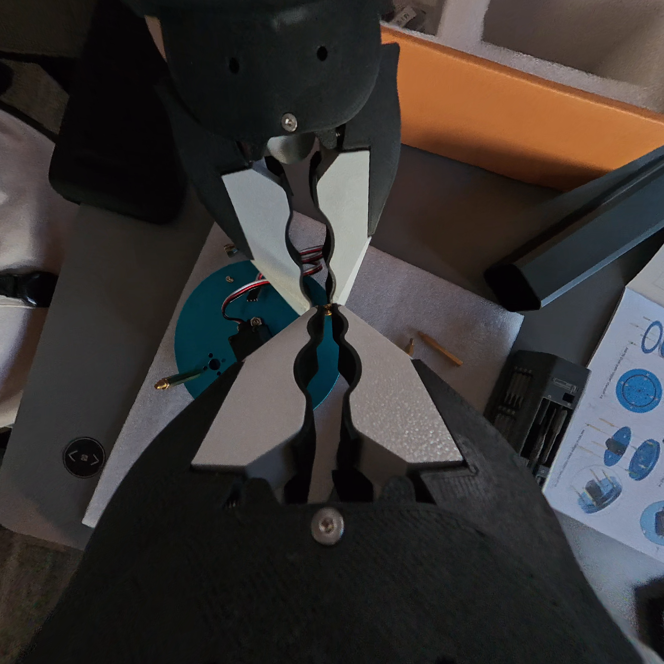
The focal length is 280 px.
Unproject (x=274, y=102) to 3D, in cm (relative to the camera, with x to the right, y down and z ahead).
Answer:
(-2.1, -8.3, 10.1)

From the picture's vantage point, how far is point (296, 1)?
0.281ft

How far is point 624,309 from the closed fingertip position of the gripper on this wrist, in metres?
0.28

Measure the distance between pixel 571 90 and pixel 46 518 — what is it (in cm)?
49.0

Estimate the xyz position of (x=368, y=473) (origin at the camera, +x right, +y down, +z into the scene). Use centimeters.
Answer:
(1.0, 3.7, 7.3)

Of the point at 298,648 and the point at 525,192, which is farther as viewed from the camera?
the point at 525,192

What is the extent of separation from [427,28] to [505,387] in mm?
308

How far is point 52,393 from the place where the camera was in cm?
23.5

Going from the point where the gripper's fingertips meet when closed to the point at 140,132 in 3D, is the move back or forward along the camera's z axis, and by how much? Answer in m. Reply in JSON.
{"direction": "forward", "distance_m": 0.064}

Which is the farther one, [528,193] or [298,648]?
[528,193]

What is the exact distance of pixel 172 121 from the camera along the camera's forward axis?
0.339 feet

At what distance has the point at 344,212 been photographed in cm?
13.5

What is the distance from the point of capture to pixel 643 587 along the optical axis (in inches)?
10.07

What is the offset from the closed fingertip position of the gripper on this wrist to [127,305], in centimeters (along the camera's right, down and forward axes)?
(-17.3, -1.0, 8.4)

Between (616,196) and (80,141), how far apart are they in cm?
41.3

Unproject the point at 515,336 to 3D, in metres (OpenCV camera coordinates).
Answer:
(0.162, 0.004, 0.247)

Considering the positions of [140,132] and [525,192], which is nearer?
[140,132]

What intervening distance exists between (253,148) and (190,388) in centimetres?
15.9

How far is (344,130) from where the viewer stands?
0.12m

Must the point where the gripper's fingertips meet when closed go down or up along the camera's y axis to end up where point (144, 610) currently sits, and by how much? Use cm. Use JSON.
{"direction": "down", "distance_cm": 5.4}

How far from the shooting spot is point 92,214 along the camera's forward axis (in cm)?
23.6

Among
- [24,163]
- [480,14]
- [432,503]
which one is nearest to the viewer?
[432,503]

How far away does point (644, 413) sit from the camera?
0.25m

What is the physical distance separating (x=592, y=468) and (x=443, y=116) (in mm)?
323

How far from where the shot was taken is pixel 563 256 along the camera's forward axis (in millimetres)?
207

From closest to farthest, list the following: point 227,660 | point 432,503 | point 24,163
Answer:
1. point 227,660
2. point 432,503
3. point 24,163

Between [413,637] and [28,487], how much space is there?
1.126ft
